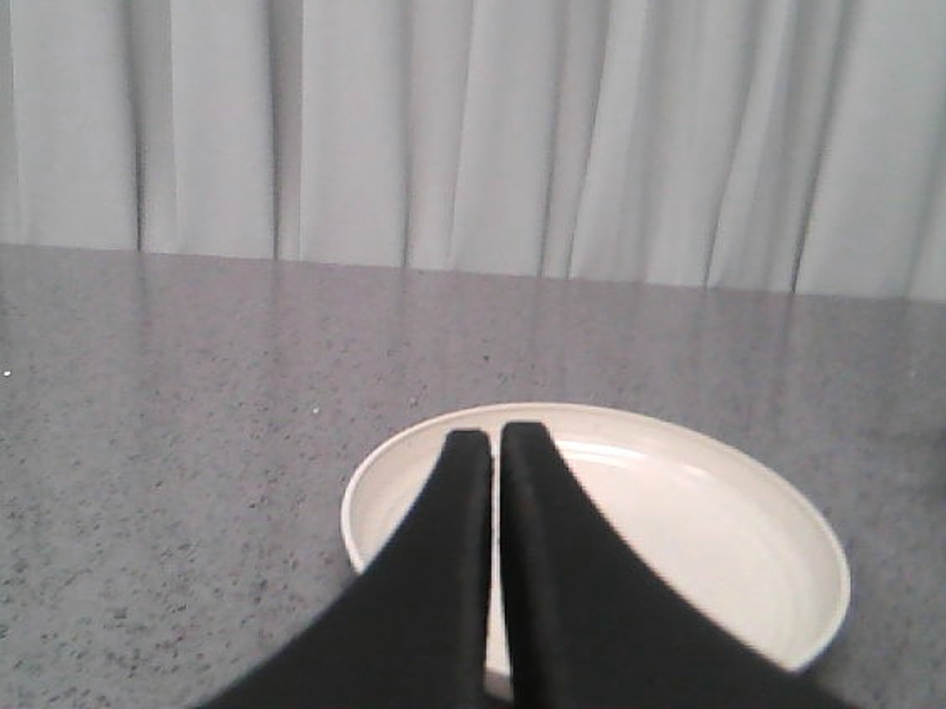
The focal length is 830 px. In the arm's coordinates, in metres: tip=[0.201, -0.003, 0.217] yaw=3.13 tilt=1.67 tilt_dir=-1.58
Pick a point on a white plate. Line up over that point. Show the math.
White plate: at (717, 523)
Going straight down, the gripper lands: below the image
Offset right in the image: about 0.118 m
Offset up in the image: about 0.215 m
Image right, in the arm's axes = (cos(yaw), sin(yaw)) = (cos(3.13), sin(3.13)) = (-1.000, 0.012)
Image up, in the arm's axes = (-sin(yaw), cos(yaw)) = (-0.012, -1.000)
Move = offset right * image right + offset up * image up = 0.118 * (-1.000, 0.012) + 0.215 * (-0.012, -1.000) = (-0.121, -0.214) m
New position = tip + move = (0.201, -0.003) + (-0.121, -0.214) = (0.080, -0.217) m
Distance to move = sqrt((-0.121)^2 + (-0.214)^2) = 0.246 m
Lined up already (within 0.02 m)? 0.246 >= 0.02, so no
